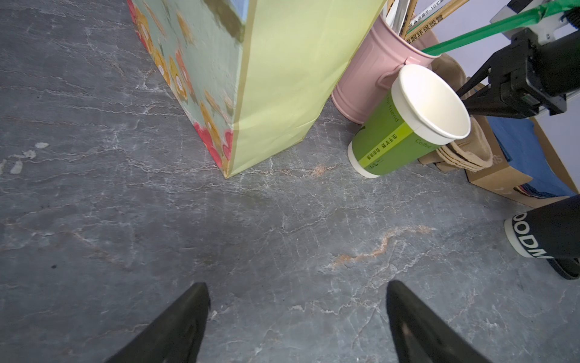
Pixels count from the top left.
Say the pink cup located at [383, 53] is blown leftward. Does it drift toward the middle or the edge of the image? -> The middle.
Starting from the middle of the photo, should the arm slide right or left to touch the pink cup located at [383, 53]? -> Right.
